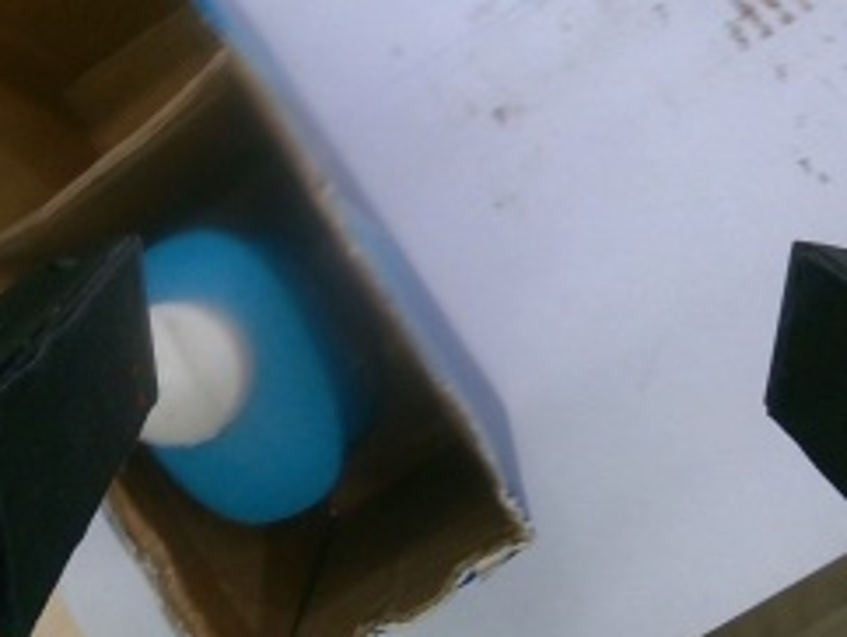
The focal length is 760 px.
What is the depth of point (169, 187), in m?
0.265
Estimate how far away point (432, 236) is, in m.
0.362
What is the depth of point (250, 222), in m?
0.361
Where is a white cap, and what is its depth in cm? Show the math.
Position in the image: (201, 355)
Edge pixels: (193, 443), (204, 307)
Size in pixels = √((204 - 193)² + (443 - 307)²) = 136 px
True size ≈ 3.1 cm
Distance = focal length × true size / size in pixels = 760 × 3.1 / 136 = 17.3 cm
